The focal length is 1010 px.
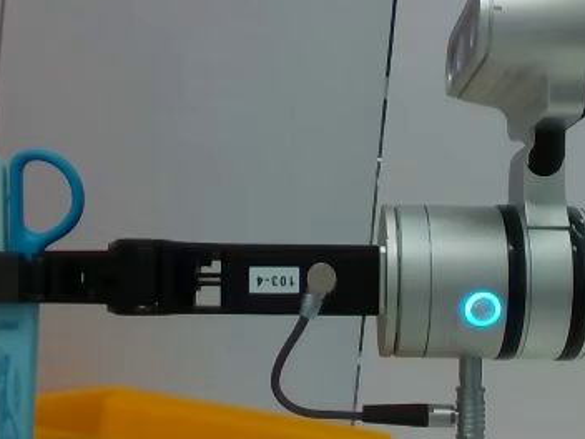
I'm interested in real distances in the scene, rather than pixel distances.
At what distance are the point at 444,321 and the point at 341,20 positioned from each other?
48.3cm

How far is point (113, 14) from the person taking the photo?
0.60 meters

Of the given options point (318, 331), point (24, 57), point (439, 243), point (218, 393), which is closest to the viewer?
point (439, 243)

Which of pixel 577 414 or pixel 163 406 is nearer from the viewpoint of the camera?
pixel 163 406

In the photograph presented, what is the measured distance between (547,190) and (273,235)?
0.40m

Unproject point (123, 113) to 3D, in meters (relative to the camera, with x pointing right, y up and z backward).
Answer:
(-0.099, 0.062, -0.606)

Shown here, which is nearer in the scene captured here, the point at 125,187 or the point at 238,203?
the point at 125,187

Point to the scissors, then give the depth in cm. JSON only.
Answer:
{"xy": [12, 350], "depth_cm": 37.7}

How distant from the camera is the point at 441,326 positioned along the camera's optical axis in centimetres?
36.1

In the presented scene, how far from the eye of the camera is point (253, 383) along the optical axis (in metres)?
0.74

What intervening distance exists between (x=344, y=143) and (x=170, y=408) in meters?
0.32

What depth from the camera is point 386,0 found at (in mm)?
858

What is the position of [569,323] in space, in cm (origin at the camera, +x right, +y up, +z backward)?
(9.9, -3.7, -35.7)

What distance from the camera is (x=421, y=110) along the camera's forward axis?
84.9cm

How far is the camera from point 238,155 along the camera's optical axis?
70.4 cm

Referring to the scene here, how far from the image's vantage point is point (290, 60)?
2.453 feet

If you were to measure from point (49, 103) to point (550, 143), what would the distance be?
299 millimetres

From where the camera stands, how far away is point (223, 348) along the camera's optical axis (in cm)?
70.6
